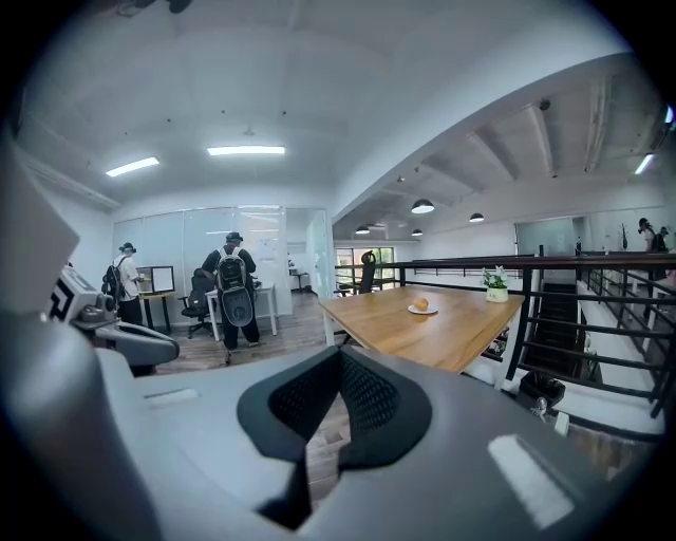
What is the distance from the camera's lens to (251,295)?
190.6cm

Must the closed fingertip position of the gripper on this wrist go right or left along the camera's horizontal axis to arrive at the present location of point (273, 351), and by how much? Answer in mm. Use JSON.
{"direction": "left", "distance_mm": 822}

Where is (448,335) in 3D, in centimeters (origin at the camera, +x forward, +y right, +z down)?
(47.9, 38.7, 24.3)

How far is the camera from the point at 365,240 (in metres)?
6.342

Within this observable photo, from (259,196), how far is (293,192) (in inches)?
29.66

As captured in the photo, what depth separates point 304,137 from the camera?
2533 millimetres

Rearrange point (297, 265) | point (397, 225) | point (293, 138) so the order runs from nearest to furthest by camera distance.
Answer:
point (293, 138) → point (297, 265) → point (397, 225)

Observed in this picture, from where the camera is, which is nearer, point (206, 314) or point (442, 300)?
point (442, 300)

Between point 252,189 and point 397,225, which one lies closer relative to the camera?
point 252,189

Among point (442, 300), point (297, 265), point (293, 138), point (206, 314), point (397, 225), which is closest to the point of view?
point (442, 300)

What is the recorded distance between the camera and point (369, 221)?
643.2cm

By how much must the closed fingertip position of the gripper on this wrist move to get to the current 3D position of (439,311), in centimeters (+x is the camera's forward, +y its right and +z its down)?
(61.5, 51.8, 17.1)

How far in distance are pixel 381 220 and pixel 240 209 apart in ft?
17.454

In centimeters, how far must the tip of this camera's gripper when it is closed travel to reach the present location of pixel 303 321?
291.8

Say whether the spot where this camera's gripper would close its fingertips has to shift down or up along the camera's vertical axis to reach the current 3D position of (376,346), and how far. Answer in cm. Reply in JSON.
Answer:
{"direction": "down", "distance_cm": 20.7}

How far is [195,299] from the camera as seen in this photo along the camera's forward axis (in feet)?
7.099

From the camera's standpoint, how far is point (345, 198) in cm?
301.0

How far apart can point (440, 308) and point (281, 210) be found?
3.463 m

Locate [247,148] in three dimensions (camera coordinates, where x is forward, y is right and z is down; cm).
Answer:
(183.4, -136.1, -176.0)

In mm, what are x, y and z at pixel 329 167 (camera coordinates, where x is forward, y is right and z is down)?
(3541, -265, -2463)

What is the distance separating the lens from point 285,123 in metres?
2.114

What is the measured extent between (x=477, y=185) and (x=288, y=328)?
22.519ft

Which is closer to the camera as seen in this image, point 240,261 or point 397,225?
point 240,261

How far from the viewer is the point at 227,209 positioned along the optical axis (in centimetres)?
286.9

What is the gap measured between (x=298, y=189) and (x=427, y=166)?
3.256 meters

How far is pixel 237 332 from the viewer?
183.9cm

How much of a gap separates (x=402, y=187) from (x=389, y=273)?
426.9cm
